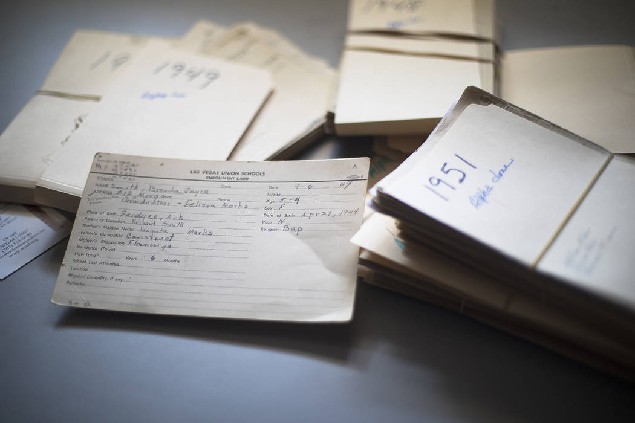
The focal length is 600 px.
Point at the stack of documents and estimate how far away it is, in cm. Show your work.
Pixel: (288, 94)
Edge pixels: (237, 25), (306, 144)
Apparent size = √((306 − 237)² + (144 − 25)²) = 138 px
True size ≈ 9.3 cm
Distance = focal length × true size ÷ apparent size = 600 × 9.3 ÷ 138 = 40.4 cm
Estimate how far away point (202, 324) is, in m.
0.301
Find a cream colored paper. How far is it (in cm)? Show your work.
Pixel: (217, 240)
Edge pixels: (70, 242), (354, 232)
Apparent size = √((354 − 70)² + (242 − 232)²) = 284 px
True size ≈ 14.9 cm
Distance = focal length × true size ÷ apparent size = 600 × 14.9 ÷ 284 = 31.5 cm
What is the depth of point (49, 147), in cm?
36.9
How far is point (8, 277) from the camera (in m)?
0.325
